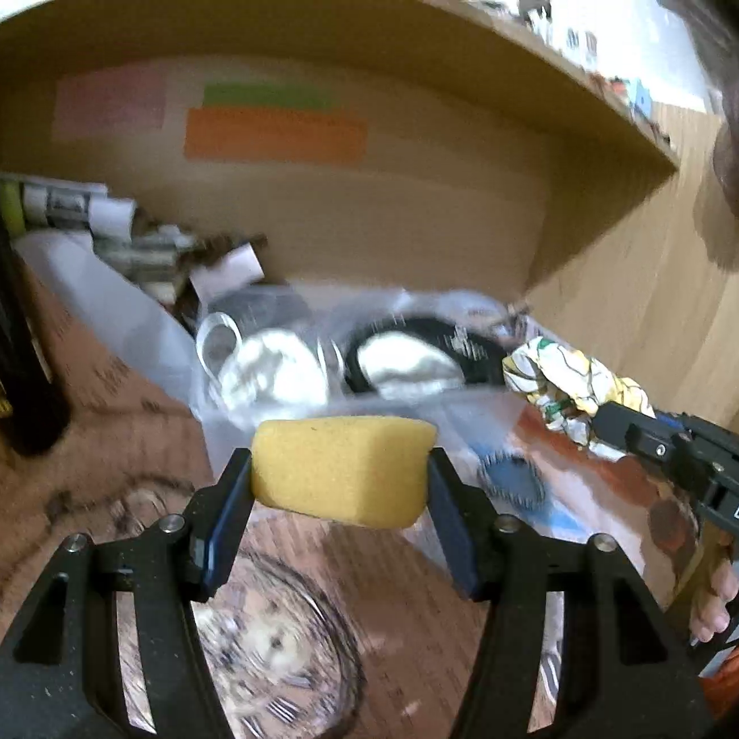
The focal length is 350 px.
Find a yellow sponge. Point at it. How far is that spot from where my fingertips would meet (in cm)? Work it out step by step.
Where the fingertips would meet: at (340, 459), depth: about 13.1 cm
Yellow sponge: at (357, 468), depth: about 10.5 cm
Forward = object depth - fingertip depth = 10.5 - 13.1 = -2.6 cm
Right of the fingertips: about 0.5 cm
Down from the fingertips: about -0.4 cm
Straight-line distance = sqrt(forward^2 + right^2 + down^2) = sqrt((-2.6)^2 + 0.5^2 + (-0.4)^2) = 2.7 cm
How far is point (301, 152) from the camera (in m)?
0.34
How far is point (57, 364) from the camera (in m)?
0.22
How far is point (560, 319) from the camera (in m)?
0.46
